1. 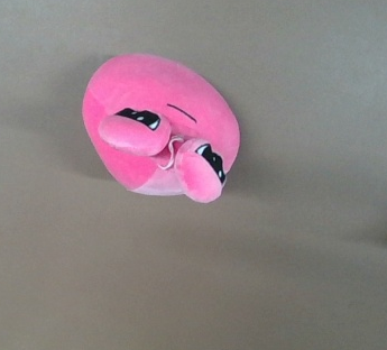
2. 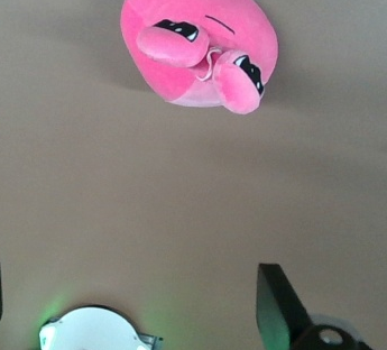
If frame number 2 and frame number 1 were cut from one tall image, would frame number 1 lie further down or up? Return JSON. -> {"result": "up"}
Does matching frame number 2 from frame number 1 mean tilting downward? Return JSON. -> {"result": "yes"}
